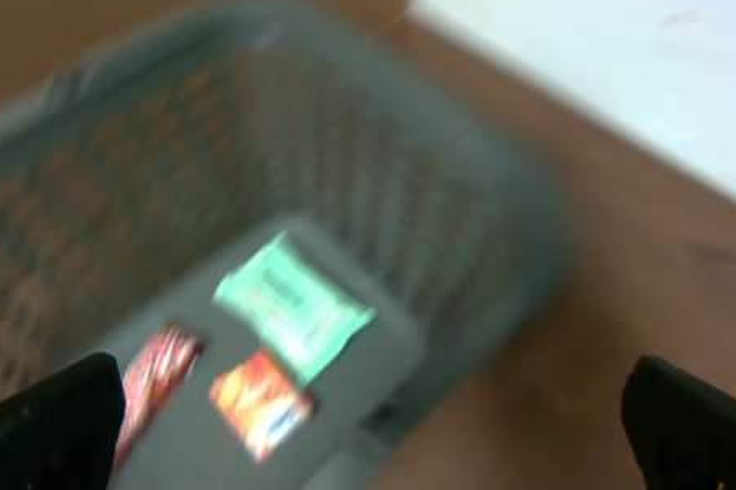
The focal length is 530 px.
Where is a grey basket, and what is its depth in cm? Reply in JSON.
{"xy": [241, 119], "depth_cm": 44.2}
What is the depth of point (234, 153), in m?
0.46
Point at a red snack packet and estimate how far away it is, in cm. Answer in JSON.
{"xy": [158, 369], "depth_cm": 45.3}
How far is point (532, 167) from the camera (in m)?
0.29
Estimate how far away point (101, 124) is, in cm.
35.4
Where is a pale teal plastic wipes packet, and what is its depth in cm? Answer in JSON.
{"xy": [298, 310], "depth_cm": 48.8}
